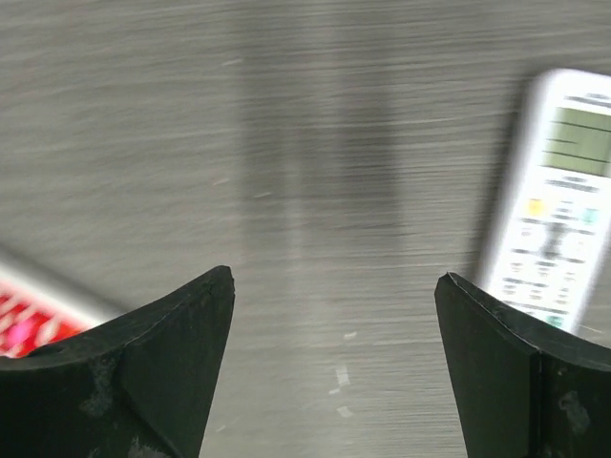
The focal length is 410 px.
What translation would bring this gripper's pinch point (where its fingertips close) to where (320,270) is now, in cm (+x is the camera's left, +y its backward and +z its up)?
(0.2, -7.1, -0.5)

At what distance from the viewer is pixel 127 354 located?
3.11 inches

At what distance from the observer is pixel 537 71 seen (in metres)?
0.180

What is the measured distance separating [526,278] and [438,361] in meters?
0.072

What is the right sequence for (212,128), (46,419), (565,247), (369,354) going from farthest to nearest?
(369,354) > (212,128) > (565,247) > (46,419)

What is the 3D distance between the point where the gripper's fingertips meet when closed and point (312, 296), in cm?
7.8

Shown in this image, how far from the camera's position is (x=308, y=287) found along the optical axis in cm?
22.4

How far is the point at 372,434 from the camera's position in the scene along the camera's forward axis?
0.245m

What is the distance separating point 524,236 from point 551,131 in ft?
0.155

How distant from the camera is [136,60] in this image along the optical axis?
0.203 metres

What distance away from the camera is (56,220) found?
23.1 centimetres

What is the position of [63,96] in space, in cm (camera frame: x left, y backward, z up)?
(11.8, -21.2, 6.5)

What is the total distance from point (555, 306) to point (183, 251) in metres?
0.191

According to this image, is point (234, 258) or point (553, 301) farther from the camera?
point (234, 258)

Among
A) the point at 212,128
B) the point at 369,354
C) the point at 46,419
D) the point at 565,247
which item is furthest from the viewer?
the point at 369,354

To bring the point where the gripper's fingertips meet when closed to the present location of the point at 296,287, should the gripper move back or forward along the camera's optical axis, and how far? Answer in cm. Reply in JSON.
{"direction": "forward", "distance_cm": 7.5}

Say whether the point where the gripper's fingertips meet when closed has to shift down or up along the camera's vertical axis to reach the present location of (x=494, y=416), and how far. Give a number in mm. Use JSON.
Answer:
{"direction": "down", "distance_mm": 25}

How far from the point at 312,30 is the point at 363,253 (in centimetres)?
11.0

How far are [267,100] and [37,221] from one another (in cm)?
14.2

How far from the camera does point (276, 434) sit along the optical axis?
25.3 cm

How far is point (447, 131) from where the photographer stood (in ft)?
0.633

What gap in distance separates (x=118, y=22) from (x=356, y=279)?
0.169 metres

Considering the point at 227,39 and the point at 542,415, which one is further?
the point at 227,39

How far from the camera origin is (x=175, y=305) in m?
0.106

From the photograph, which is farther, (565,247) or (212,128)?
(212,128)

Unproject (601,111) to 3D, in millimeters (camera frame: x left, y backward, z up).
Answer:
(-125, -162, 50)

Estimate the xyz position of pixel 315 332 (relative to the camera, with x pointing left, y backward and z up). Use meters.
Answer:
(-0.006, -0.231, -0.058)
